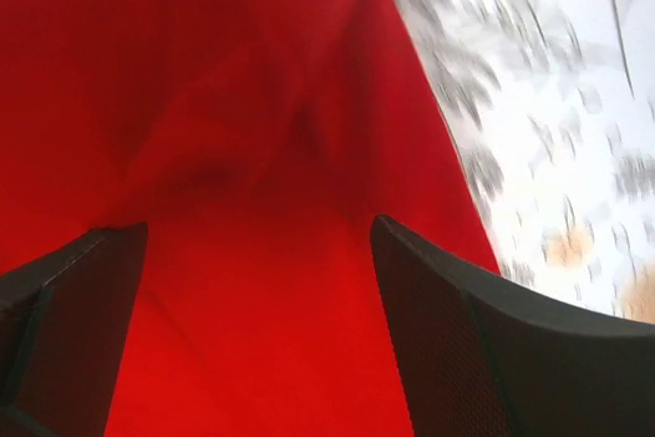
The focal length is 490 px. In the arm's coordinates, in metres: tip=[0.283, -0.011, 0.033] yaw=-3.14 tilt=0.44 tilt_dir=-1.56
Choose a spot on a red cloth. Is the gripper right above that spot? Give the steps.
Red cloth: at (169, 46)
Spot straight below the gripper: (254, 202)
Offset right in the picture: about -0.024 m
Offset up in the picture: about 0.051 m
Picture right, in the arm's axes = (cos(yaw), sin(yaw)) = (cos(-3.14), sin(-3.14)) = (-1.000, -0.002)
Picture up, in the arm's axes = (-sin(yaw), cos(yaw)) = (0.002, -1.000)
Move = offset right * picture right + offset up * picture up = -0.024 * (-1.000, -0.002) + 0.051 * (0.002, -1.000) = (0.024, -0.051) m
Target = tip + move = (0.283, -0.011) + (0.024, -0.051) = (0.307, -0.062) m
Length of the move = sqrt(0.024^2 + (-0.051)^2) = 0.056 m
Lined up (within 0.02 m)? 0.056 >= 0.02, so no
